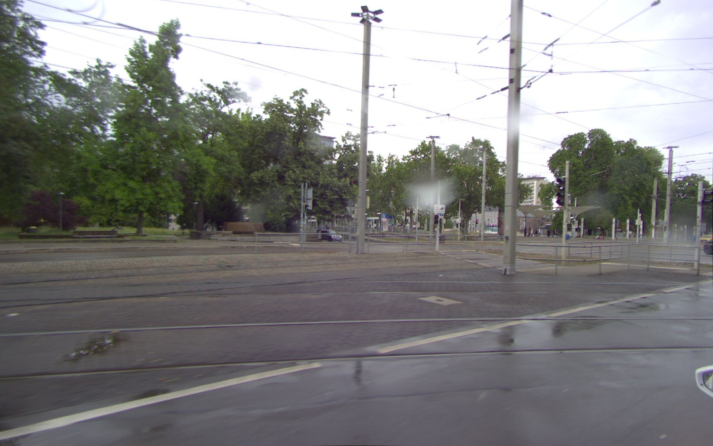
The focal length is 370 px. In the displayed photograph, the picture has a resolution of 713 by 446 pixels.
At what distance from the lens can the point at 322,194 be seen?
33.4 metres

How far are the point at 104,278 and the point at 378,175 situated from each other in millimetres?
59120

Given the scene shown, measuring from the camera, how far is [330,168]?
33.4 metres

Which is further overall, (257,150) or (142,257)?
(257,150)

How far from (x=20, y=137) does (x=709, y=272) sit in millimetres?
33354

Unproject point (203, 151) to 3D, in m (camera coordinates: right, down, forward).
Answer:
(-12.59, -5.78, 29.60)

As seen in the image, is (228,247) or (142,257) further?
(228,247)

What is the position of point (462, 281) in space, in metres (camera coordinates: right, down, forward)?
(2.75, 1.41, 9.68)

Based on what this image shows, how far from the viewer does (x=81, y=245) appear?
17.2 metres

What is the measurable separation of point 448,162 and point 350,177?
27300mm

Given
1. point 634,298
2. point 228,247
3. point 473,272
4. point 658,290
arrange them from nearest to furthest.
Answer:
point 634,298 < point 658,290 < point 473,272 < point 228,247

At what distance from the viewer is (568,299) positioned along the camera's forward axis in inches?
277

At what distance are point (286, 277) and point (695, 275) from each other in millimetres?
12471

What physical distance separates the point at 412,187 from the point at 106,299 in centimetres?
5252

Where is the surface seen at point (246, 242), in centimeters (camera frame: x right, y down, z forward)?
(-703, 102, 2278)

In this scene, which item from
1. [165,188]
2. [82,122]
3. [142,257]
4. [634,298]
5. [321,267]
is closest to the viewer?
[634,298]

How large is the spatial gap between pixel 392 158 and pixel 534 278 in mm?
65049

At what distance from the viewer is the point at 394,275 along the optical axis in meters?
10.7

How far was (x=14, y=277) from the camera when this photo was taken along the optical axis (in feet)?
32.3

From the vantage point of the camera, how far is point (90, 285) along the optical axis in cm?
839

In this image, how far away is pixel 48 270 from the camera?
10.9 metres

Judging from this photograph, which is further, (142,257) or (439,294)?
(142,257)

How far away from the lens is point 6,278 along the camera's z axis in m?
9.71
